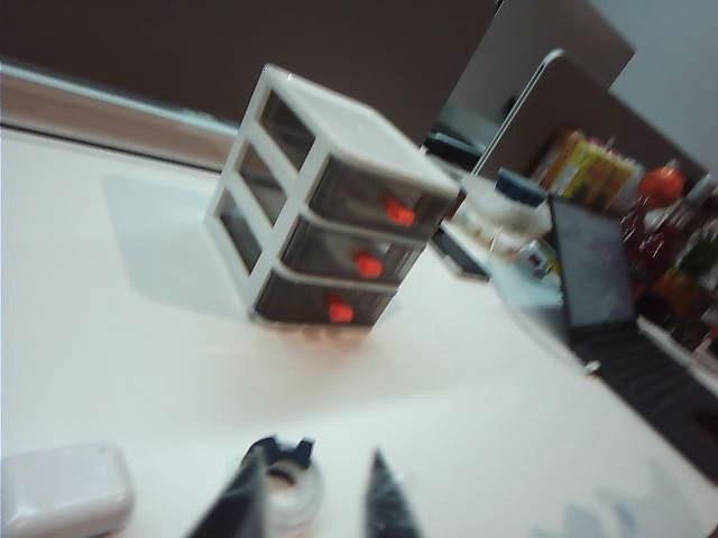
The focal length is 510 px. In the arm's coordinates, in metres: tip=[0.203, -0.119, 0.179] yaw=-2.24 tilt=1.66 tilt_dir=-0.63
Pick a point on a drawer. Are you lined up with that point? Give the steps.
Drawer: pixel (318, 251)
Going straight down, the gripper lands: below the picture
Offset right in the picture ≈ 0.001 m
Offset up in the picture ≈ 0.298 m
Picture right, in the arm's axes = (cos(yaw), sin(yaw)) = (cos(-2.24), sin(-2.24)) = (-0.620, -0.784)
Picture up, in the arm's axes = (-sin(yaw), cos(yaw)) = (0.784, -0.620)
Move = offset right · picture right + offset up · picture up = 0.001 · (-0.620, -0.784) + 0.298 · (0.784, -0.620) = (0.233, -0.186) m
Target = tip + move = (0.203, -0.119) + (0.233, -0.186) = (0.436, -0.305) m
Length of the move = √(0.233² + (-0.186)²) = 0.298 m
Lined up (within 0.02 m)? 0.298 ≥ 0.02, so no
